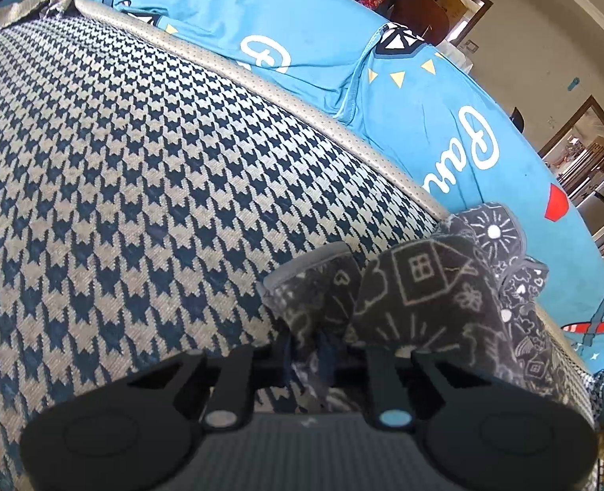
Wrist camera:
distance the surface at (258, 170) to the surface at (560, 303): 53.2 cm
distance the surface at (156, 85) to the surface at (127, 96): 3.9 cm
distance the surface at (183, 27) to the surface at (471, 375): 48.6 cm
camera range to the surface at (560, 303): 36.4 cm
